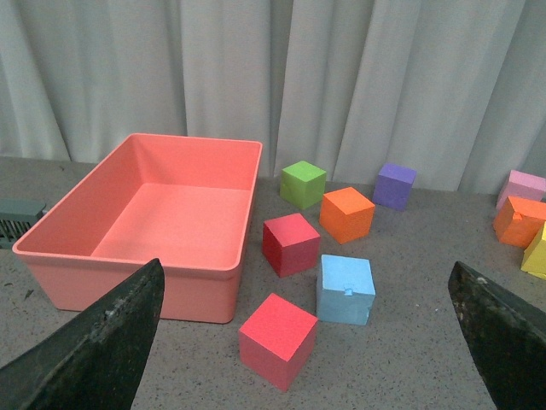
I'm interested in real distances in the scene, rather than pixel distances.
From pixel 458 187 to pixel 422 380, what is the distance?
48.9cm

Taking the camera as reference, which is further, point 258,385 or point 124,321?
point 258,385

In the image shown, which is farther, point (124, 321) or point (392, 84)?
point (392, 84)

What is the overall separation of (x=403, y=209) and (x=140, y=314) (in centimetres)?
62.6

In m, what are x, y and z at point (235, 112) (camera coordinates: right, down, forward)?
(-0.073, -0.190, 0.662)

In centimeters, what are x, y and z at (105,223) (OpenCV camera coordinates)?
(-26.3, 2.1, 53.4)

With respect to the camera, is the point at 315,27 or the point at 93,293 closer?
the point at 93,293

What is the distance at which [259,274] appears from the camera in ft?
1.595

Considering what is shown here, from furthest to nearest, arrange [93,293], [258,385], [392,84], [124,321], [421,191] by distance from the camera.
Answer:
[421,191]
[392,84]
[93,293]
[258,385]
[124,321]

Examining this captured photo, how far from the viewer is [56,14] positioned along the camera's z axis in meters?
0.607

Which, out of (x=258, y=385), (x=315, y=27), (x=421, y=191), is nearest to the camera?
(x=258, y=385)

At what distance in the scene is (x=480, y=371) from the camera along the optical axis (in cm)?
8.7

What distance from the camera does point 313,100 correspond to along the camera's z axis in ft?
2.069

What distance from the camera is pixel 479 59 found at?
0.568 m

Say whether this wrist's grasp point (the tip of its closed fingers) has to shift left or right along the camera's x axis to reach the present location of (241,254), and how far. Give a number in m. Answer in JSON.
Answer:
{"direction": "left", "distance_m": 0.043}

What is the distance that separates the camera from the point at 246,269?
0.493 m

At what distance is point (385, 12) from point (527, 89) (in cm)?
30.0

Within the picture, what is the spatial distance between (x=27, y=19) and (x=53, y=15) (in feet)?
0.160

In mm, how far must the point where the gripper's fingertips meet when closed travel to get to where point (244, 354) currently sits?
289

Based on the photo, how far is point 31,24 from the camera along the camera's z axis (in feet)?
2.029

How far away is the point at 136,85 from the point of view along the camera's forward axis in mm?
637

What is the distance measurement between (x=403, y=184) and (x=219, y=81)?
387mm

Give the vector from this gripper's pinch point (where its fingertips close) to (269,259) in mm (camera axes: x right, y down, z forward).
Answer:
(-15, 54, 399)

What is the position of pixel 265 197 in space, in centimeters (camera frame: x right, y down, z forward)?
(-1.3, -2.4, 66.4)

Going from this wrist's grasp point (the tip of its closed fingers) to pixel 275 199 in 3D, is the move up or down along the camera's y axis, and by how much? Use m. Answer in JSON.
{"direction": "up", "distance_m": 0.039}

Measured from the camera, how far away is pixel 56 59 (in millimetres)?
651

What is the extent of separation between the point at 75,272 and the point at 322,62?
19.69 inches
